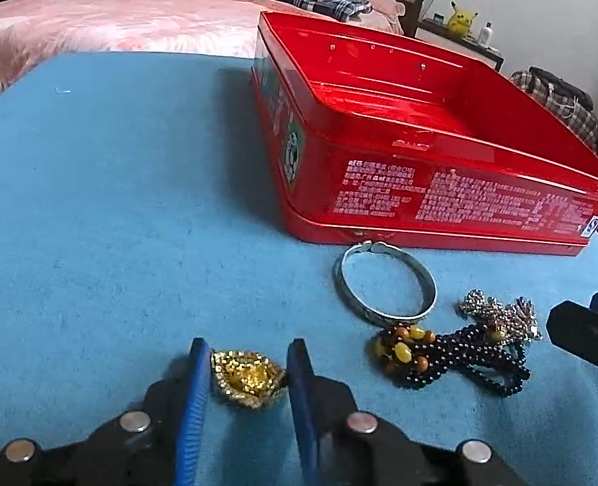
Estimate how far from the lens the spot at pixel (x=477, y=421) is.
I'd say 13.0 centimeters.
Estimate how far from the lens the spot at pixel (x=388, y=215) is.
I'd say 17.8 centimeters.
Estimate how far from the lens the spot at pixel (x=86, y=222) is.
I'd say 16.1 centimeters.
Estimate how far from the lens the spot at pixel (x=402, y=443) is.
I'd say 7.1 centimeters.
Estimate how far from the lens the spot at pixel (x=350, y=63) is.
I'd say 34.1 centimeters.
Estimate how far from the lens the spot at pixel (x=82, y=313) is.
I'd say 12.7 centimeters.
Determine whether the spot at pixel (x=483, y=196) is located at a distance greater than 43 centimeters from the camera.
No
